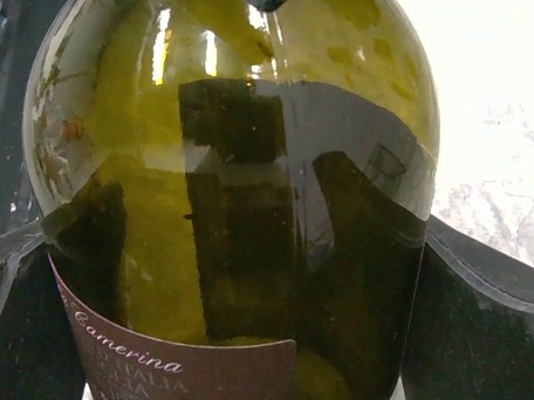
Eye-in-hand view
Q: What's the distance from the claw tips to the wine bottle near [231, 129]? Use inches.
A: about 3.4 inches
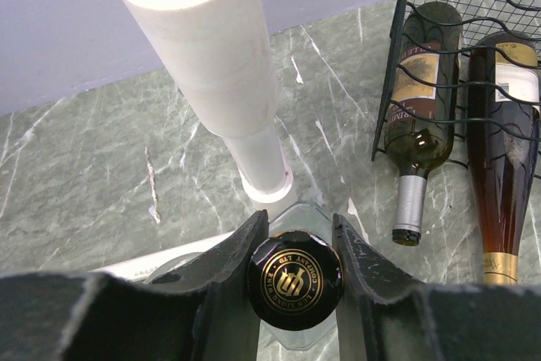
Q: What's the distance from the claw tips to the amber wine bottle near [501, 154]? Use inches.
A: about 10.7 inches
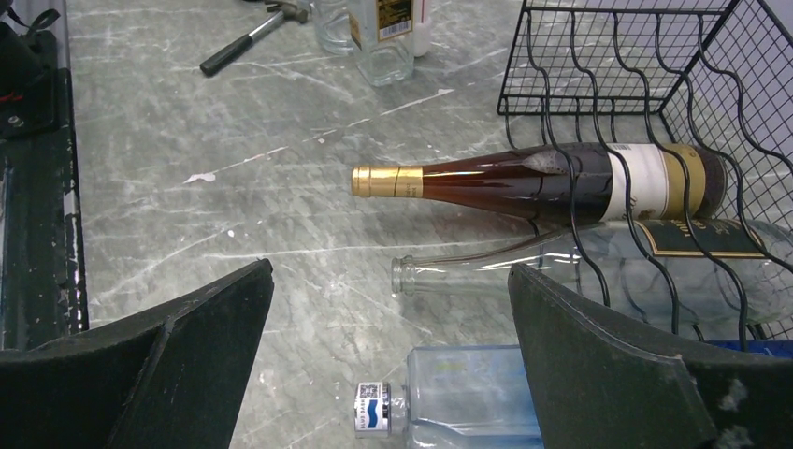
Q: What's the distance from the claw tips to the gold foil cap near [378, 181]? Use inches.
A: about 8.4 inches
